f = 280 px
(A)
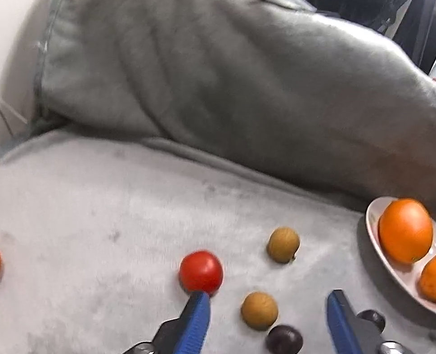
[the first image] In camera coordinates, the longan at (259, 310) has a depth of 17.2 centimetres.
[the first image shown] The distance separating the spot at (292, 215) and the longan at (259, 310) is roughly 13.5 centimetres.
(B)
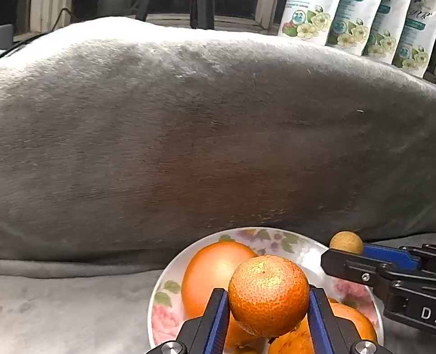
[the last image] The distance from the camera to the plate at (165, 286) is 19.9 centimetres.
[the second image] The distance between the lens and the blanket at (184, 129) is 17.7 centimetres.
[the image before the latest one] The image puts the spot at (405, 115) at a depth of 24.2 centimetres.
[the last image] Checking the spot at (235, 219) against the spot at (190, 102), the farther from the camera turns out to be the spot at (235, 219).
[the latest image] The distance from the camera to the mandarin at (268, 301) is 9.6 centimetres.
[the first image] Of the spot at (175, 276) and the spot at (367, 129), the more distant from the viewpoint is the spot at (367, 129).
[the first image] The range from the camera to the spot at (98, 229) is 21.4 centimetres.
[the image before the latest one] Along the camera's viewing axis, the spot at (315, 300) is 20.4 centimetres out.
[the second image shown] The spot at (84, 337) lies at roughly 17.9 centimetres from the camera.
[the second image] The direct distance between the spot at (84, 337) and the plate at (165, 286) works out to 8.5 centimetres.
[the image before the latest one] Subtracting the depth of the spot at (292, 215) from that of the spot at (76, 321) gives -13.6 centimetres.
